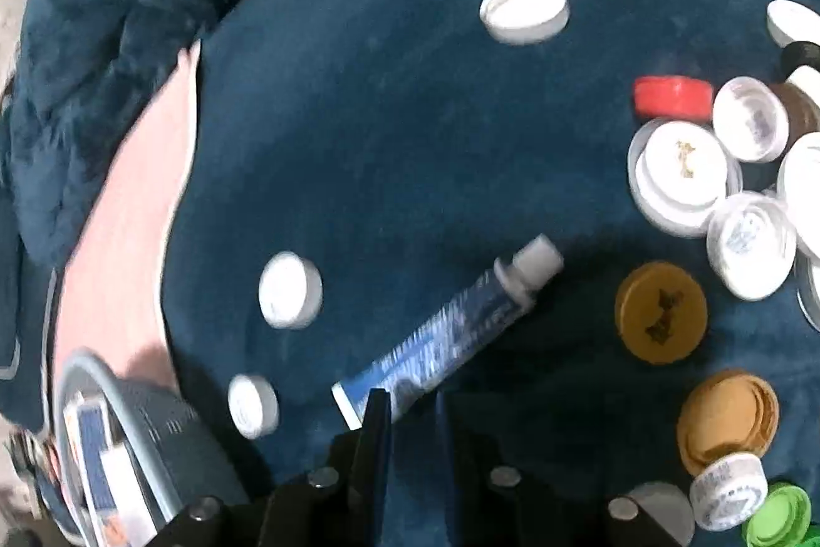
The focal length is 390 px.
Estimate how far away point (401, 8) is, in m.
0.168
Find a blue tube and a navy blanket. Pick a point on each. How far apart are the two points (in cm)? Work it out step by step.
Blue tube: at (446, 332), depth: about 13.4 cm
Navy blanket: at (402, 131), depth: about 15.8 cm
Difference in the image plane: about 8.8 cm
Depth difference = 15.8 - 13.4 = 2.4 cm
Straight-line distance = sqrt(difference in the image plane^2 + depth difference^2) = sqrt(8.8^2 + 2.4^2) = 9.1 cm
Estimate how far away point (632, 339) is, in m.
0.097
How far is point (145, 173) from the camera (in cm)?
31.0
